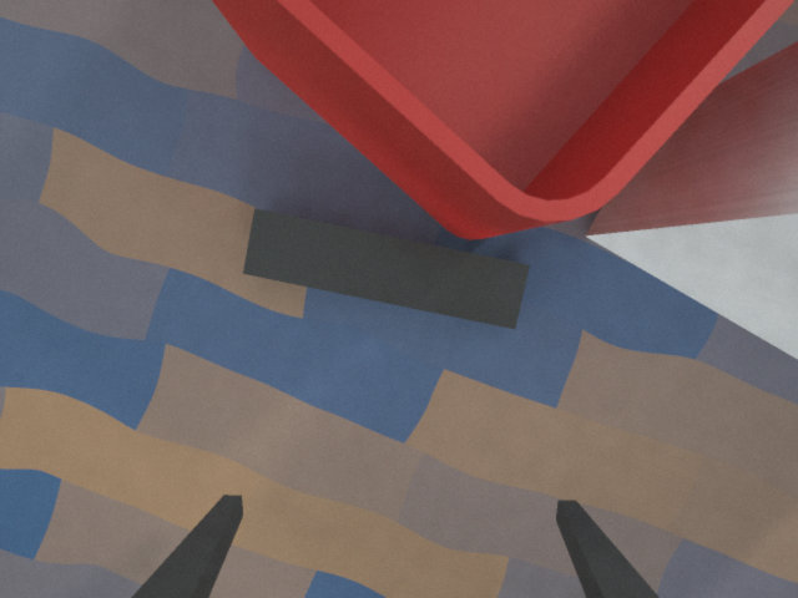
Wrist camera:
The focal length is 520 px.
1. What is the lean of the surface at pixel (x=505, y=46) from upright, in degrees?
90
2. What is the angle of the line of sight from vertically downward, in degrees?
5
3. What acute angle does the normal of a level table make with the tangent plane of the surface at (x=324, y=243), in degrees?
90
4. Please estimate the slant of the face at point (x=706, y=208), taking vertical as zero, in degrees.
0
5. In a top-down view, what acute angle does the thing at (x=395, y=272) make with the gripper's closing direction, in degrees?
11
